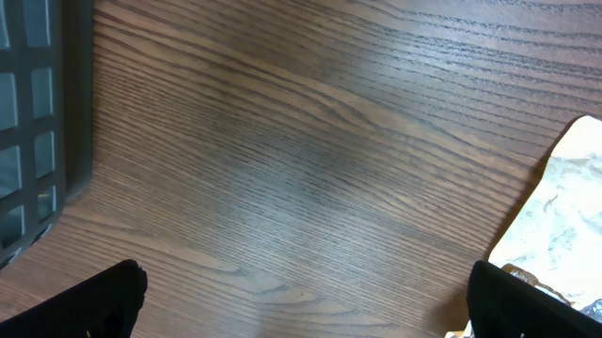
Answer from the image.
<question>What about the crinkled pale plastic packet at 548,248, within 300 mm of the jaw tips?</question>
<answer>Yes.</answer>
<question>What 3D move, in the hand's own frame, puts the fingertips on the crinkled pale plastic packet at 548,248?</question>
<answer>Right: 158 mm, down: 57 mm and forward: 81 mm.</answer>
